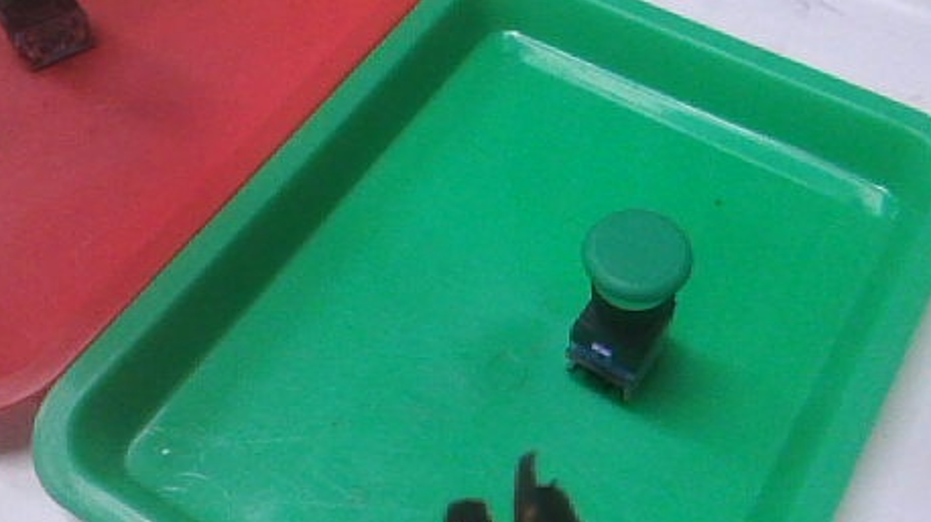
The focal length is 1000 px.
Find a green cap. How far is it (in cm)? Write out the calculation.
Position in the image: (635, 248)
Edges: (591, 281), (686, 234)
Size in pixels = √((686 - 591)² + (281 - 234)²) = 106 px
True size ≈ 3.8 cm
Depth = focal length · true size / size in pixels = 1000 · 3.8 / 106 = 35.8 cm
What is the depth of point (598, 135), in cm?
47.0
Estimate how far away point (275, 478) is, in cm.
37.4
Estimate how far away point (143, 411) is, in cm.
38.2
